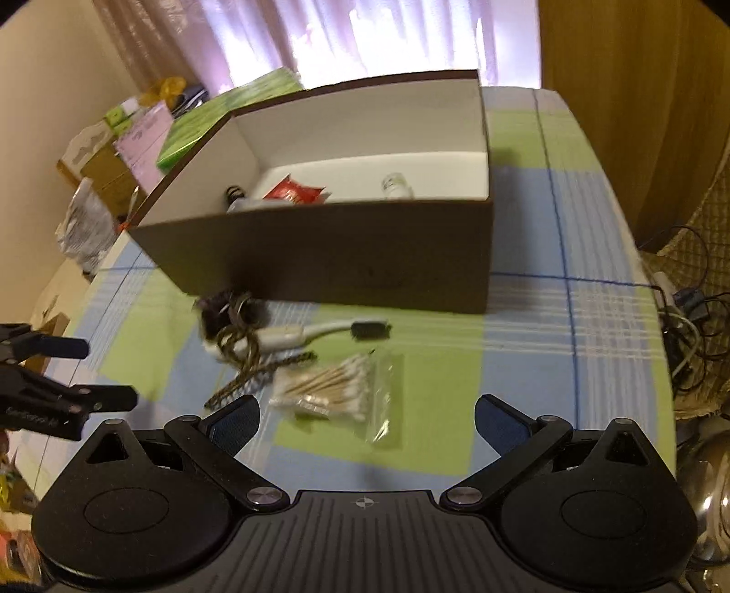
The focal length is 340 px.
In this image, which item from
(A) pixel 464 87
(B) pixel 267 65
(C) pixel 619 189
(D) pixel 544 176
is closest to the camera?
(A) pixel 464 87

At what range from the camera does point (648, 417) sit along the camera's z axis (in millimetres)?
182

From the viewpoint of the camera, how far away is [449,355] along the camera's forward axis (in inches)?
10.19

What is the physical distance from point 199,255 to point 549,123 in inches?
20.22

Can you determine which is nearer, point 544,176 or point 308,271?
point 308,271

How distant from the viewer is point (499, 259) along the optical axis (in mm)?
297

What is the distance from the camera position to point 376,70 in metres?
1.230

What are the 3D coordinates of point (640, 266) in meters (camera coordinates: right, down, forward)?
(0.273, -0.047, 0.250)

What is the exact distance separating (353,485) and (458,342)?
135 mm

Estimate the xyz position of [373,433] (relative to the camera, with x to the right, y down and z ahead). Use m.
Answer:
(0.007, 0.081, 0.222)

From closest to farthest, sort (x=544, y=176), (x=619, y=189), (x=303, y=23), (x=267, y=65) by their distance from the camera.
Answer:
(x=544, y=176) → (x=619, y=189) → (x=303, y=23) → (x=267, y=65)

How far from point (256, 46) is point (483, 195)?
4.734ft

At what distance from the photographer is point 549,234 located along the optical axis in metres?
0.298

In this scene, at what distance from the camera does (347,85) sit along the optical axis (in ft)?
1.139

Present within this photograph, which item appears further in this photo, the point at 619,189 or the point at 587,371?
the point at 619,189

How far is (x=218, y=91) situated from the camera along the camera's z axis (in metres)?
1.355

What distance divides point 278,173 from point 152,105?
1284 mm

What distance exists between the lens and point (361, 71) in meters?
1.234

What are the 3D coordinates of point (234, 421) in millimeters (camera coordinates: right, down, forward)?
(-42, 35, 102)

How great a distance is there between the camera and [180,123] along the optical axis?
1.728ft

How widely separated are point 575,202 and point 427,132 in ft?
0.657

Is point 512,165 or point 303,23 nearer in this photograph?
point 512,165

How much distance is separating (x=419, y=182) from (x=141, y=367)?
1.292 feet
